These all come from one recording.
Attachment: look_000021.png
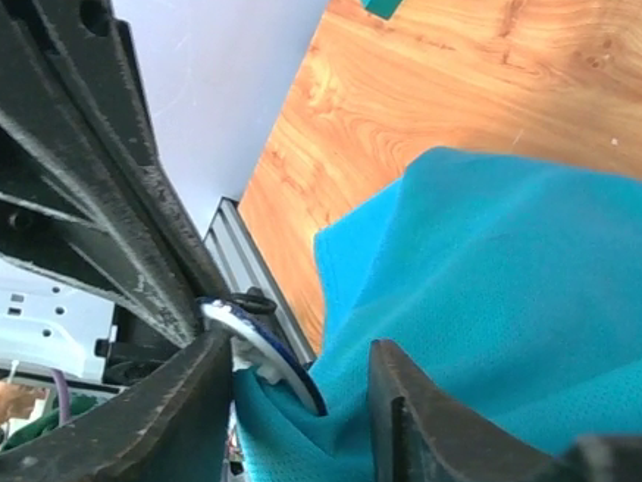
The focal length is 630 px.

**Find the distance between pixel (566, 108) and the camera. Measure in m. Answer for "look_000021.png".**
It's roughly 0.343m from the lens.

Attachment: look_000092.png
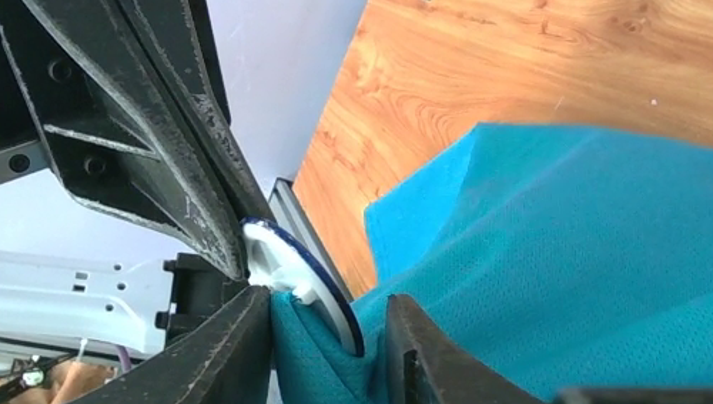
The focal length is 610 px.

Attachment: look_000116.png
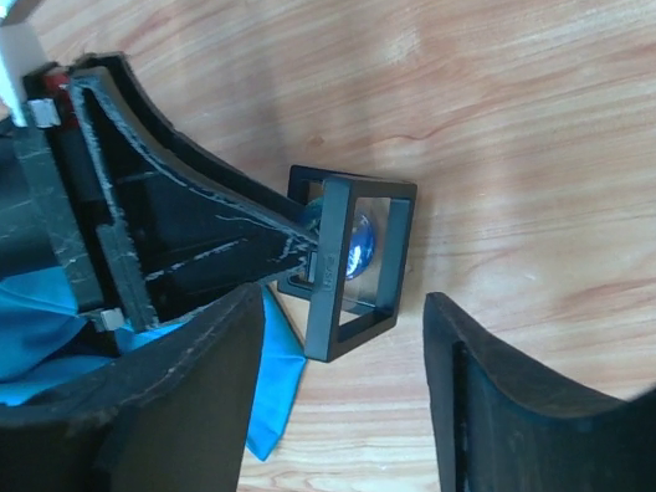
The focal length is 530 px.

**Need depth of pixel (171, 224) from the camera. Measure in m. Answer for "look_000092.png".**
Around 0.165m.

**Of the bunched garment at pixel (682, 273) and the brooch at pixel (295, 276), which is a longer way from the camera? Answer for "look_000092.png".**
The bunched garment, I'd say.

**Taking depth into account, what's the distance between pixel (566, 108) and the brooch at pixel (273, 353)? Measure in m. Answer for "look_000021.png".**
approx 0.268m

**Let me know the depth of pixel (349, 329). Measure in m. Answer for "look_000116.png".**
I'd say 0.223m.

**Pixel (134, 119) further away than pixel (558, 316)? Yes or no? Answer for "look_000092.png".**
No.

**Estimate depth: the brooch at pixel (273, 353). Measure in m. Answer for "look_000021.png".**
It's roughly 0.139m from the lens.

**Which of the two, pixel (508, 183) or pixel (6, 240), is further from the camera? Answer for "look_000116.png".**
Pixel (508, 183) is more distant.

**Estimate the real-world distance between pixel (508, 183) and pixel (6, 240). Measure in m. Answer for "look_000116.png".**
Straight line: 0.202m.

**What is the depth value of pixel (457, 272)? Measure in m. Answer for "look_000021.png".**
0.248m, roughly.

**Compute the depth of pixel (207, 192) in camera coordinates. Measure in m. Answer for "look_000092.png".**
The camera is 0.143m from pixel (207, 192).

